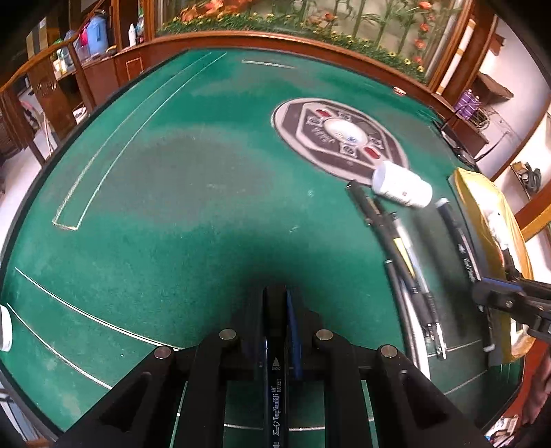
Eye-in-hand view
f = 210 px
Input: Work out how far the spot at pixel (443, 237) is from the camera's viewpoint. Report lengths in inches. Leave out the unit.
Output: 7.4
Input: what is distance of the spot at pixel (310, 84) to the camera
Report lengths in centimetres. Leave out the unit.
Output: 32.1
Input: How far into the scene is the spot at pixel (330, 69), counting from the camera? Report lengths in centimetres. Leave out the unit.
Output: 41.4
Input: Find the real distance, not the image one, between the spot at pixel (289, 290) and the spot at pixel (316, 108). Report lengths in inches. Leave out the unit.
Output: 10.8
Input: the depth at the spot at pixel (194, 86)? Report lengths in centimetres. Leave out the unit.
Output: 26.9
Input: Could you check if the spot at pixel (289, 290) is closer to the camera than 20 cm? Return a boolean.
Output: true
